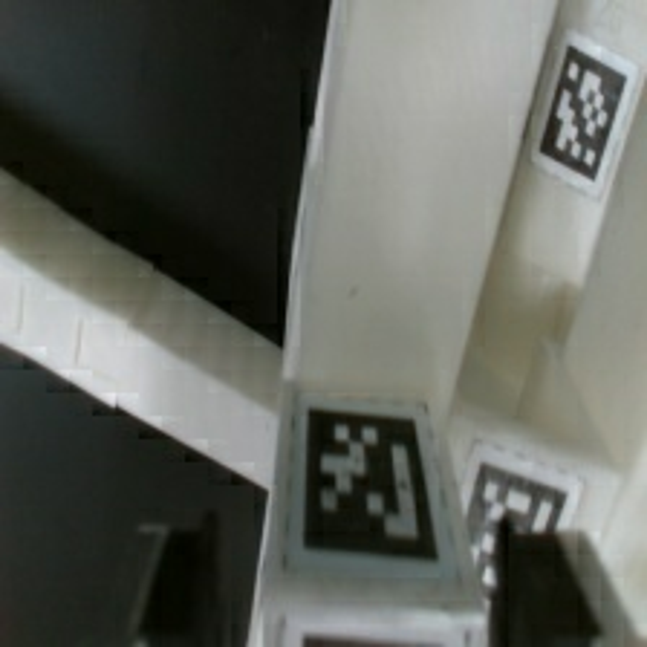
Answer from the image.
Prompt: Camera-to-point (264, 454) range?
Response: Approximately 17.9 cm.

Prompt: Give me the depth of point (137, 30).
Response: Approximately 16.5 cm.

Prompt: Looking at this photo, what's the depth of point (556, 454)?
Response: Approximately 9.7 cm.

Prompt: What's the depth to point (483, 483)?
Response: Approximately 9.7 cm.

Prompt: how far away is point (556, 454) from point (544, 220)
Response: Approximately 7.2 cm.

